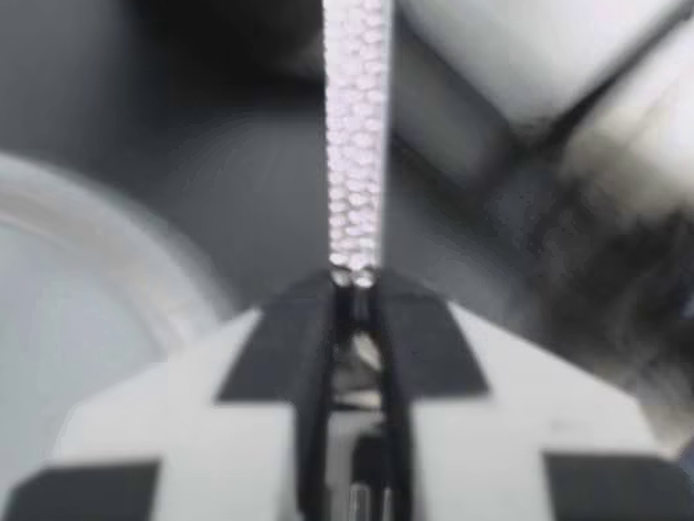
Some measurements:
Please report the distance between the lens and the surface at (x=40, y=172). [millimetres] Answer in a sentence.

The estimated depth of the surface at (x=40, y=172) from the camera is 397 mm.

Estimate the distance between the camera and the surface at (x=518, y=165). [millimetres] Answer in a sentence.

The surface at (x=518, y=165) lies at roughly 679 mm from the camera.

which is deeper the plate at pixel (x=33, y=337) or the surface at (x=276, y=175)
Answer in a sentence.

Between the plate at pixel (x=33, y=337) and the surface at (x=276, y=175), the one lying at greater depth is the surface at (x=276, y=175).

